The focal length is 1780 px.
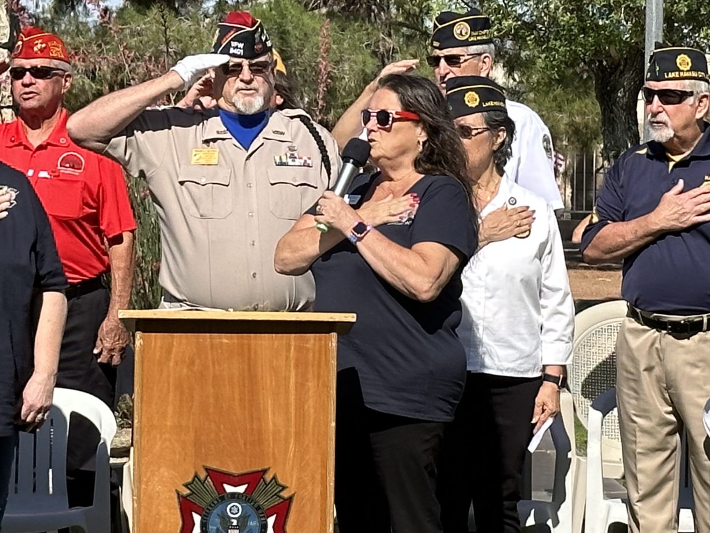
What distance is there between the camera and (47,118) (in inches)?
276

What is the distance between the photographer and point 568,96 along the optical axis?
2929 centimetres

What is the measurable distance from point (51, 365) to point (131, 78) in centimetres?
630

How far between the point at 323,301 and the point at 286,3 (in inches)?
726

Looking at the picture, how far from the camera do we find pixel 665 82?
243 inches

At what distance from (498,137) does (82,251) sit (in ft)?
5.74

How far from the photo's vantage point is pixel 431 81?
218 inches

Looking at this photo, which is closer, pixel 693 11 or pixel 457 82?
pixel 457 82

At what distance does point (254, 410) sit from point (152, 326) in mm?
363

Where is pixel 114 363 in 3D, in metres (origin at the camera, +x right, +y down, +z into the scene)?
(-0.96, 0.39, 7.11)

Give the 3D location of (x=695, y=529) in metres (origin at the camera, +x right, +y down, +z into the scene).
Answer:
(1.22, 0.94, 6.30)

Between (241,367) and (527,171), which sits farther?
(527,171)

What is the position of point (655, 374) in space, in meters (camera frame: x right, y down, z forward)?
(1.06, 0.38, 6.21)

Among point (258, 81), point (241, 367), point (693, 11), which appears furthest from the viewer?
point (693, 11)

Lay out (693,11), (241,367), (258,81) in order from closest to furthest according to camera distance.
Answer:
1. (241,367)
2. (258,81)
3. (693,11)

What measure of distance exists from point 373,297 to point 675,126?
154 centimetres

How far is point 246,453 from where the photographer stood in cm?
490

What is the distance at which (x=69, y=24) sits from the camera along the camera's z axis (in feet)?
79.5

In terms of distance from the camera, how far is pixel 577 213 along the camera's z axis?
38.0m

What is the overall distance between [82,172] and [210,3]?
20.3 m

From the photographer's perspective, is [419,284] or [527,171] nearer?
[419,284]

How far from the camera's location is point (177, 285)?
5.98 meters

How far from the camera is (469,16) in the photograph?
6.86 meters
